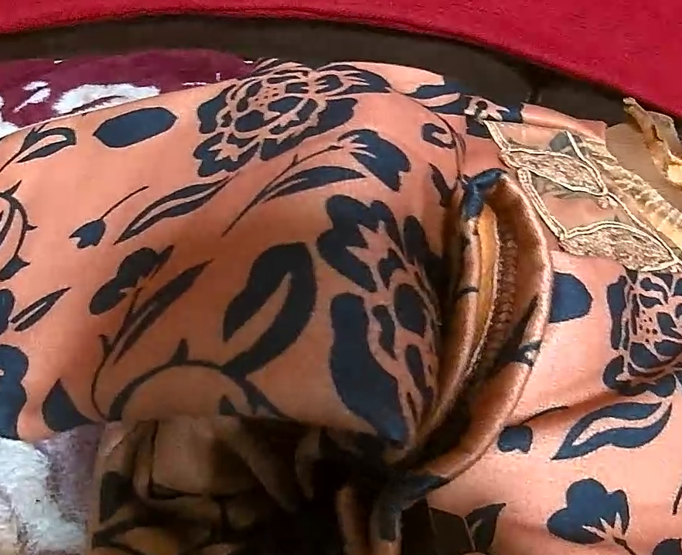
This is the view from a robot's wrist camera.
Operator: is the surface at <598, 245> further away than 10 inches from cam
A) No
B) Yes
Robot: A
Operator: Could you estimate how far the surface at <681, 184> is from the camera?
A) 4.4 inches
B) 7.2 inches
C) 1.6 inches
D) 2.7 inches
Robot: B
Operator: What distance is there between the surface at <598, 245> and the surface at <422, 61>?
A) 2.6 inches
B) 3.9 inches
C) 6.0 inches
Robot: C
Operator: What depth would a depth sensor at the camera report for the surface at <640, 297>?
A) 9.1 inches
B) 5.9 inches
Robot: B
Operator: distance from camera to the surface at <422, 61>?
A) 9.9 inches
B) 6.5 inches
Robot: A
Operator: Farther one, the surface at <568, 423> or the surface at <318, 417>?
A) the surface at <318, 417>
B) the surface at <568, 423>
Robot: B
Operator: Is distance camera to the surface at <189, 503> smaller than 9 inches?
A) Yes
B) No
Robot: A
